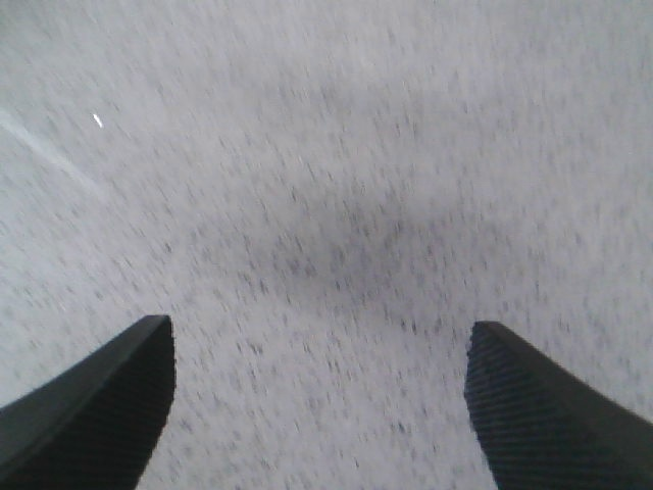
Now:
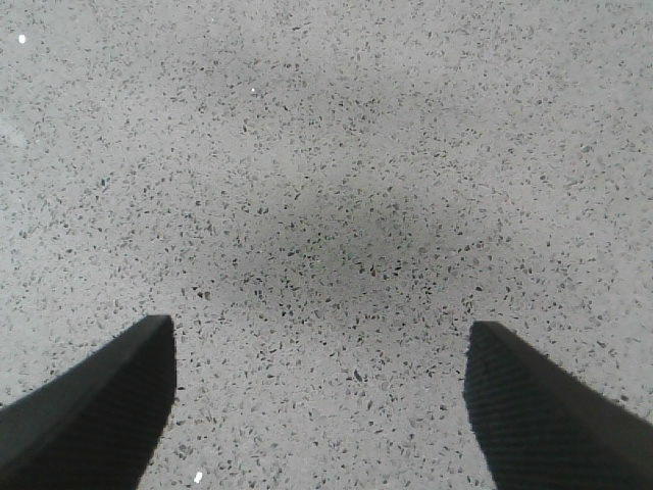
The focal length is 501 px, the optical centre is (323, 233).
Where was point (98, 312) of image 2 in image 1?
hidden
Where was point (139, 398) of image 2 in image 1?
on the gripper
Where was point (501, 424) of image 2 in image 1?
on the gripper
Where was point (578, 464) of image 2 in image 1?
on the gripper
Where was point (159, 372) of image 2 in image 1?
on the gripper
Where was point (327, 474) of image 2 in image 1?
out of view
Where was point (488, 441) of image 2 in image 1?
on the gripper
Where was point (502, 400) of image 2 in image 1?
on the gripper
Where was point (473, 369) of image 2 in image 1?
on the gripper
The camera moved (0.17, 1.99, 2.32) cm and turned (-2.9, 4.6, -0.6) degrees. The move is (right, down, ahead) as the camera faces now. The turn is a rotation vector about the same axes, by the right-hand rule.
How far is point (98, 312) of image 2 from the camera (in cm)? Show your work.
Match in image 1: hidden, so can't triangulate
Estimated depth ≈ 24.7 cm
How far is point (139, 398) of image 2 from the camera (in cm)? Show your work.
Match in image 1: it moves with the camera, so can't triangulate
Estimated depth ≈ 9.6 cm
